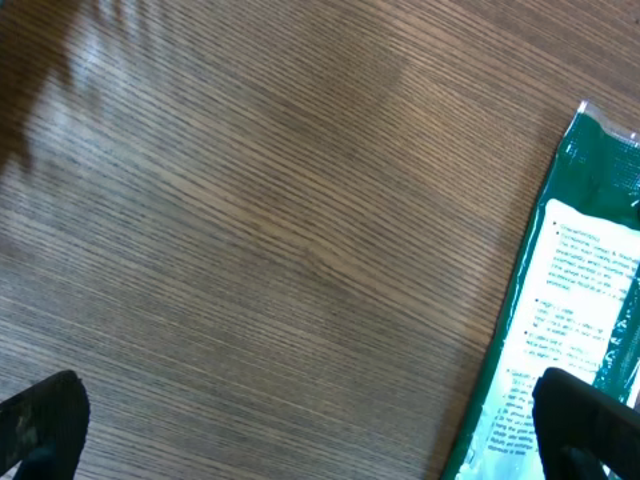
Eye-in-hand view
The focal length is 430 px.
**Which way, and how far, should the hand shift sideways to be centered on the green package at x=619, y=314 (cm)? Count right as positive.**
14.5

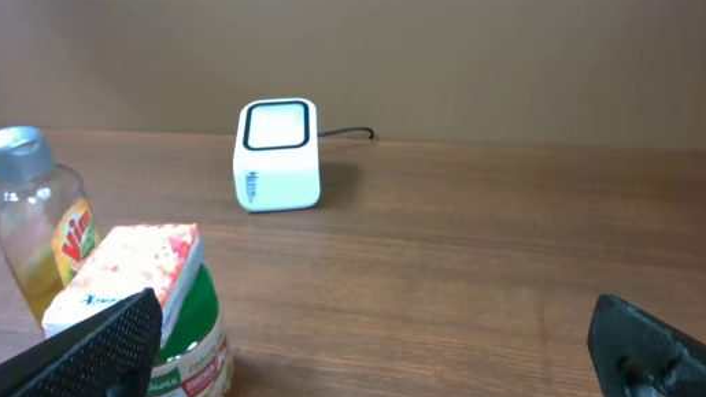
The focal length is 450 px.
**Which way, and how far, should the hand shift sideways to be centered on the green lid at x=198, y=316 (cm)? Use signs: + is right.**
-9.9

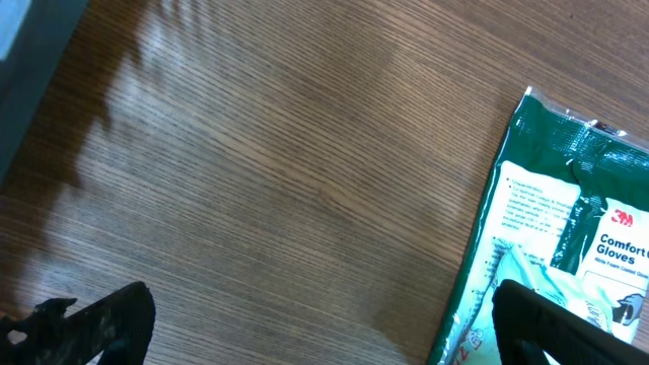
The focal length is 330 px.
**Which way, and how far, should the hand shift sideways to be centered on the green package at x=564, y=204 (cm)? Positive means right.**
14.9

